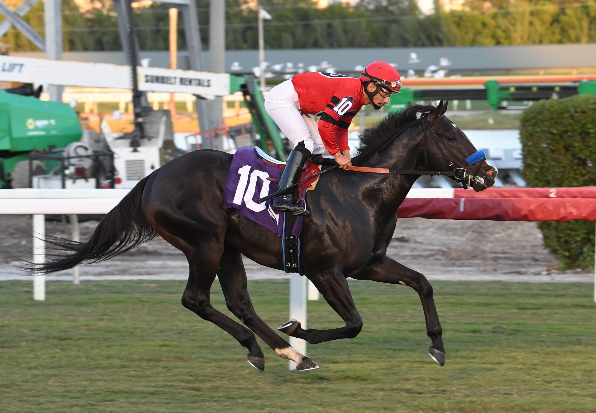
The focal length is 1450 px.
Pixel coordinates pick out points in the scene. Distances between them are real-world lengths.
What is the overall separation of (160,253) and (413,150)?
10311 mm

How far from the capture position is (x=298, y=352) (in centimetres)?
823

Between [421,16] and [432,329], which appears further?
[421,16]

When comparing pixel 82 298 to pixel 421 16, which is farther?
pixel 421 16

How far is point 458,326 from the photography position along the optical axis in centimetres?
1061

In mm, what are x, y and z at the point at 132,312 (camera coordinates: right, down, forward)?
(-1323, 847, 11594)

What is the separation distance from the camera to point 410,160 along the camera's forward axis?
823 cm

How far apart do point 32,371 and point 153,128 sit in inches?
556

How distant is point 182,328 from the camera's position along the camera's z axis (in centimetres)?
1063

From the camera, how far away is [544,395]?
24.7 ft

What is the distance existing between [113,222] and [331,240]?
5.43 feet

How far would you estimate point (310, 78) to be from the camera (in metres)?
8.23

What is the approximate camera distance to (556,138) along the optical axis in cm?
1508

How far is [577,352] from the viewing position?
9.25 metres

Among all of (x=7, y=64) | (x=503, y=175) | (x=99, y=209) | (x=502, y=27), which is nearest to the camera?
(x=99, y=209)

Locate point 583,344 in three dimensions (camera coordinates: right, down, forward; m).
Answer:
(1.89, 0.92, 9.62)

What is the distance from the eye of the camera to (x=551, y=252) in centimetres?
1567

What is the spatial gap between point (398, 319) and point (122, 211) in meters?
3.09

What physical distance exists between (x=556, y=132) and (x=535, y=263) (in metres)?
1.97

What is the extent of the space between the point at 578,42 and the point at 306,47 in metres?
14.6

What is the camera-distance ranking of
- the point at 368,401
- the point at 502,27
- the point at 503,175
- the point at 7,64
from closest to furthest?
1. the point at 368,401
2. the point at 7,64
3. the point at 503,175
4. the point at 502,27

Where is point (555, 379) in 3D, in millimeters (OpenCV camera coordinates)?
(1436, 968, 8078)
